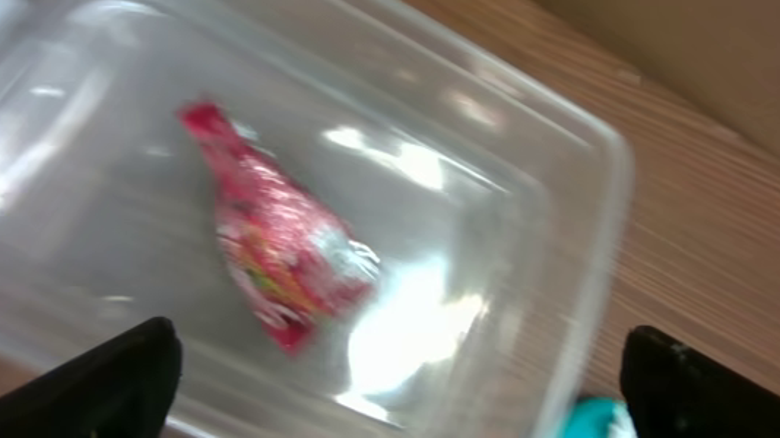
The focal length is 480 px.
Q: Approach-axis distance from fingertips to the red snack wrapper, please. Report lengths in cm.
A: About 13.4 centimeters along the axis.
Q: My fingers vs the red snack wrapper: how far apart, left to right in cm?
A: From here, 5.3 centimeters left.
